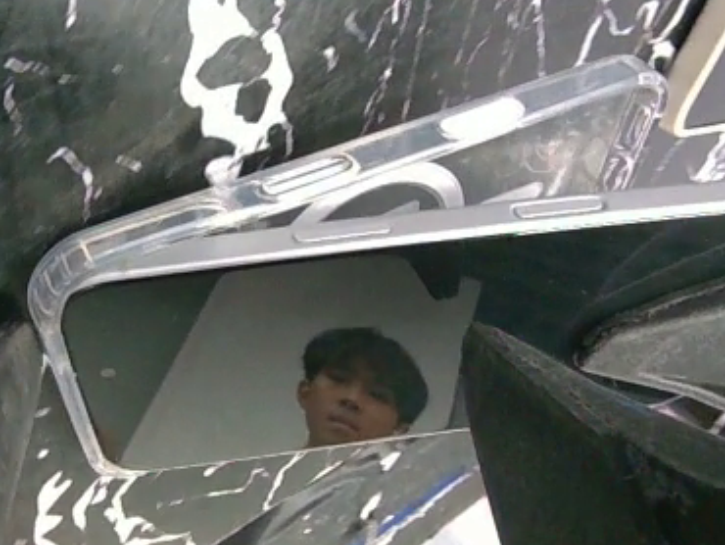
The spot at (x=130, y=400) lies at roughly 0.155 m from the camera.
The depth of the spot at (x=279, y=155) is 0.168 m.
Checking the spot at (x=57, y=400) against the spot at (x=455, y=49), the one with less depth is the spot at (x=57, y=400).
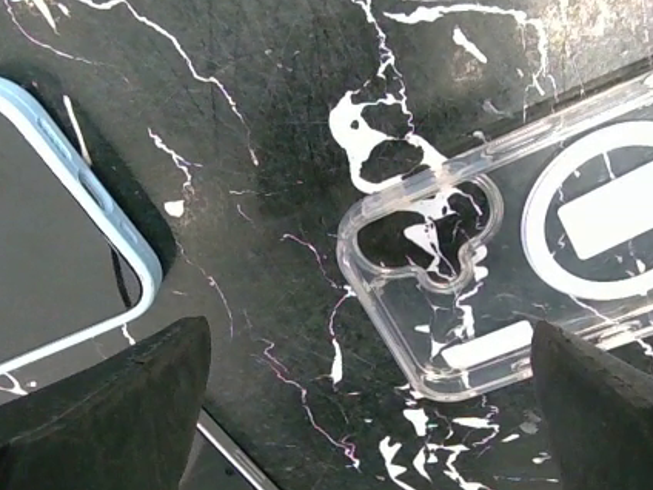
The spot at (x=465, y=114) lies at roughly 0.154 m from the camera.
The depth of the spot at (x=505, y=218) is 0.168 m.
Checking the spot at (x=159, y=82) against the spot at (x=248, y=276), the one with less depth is the spot at (x=159, y=82).
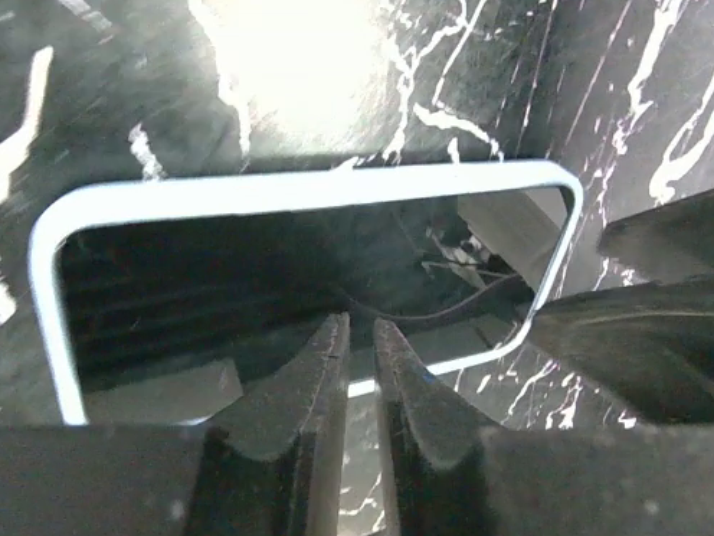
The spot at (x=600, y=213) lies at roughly 0.203 m from the camera.
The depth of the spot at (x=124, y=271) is 0.134 m.
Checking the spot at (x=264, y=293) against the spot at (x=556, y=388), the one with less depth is the spot at (x=264, y=293).
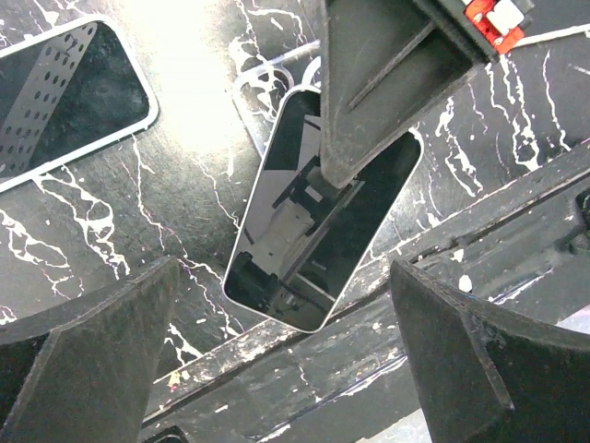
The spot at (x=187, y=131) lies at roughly 0.264 m from the camera.
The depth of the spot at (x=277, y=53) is 0.267 m.
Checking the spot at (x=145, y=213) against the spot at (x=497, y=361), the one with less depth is the spot at (x=497, y=361).
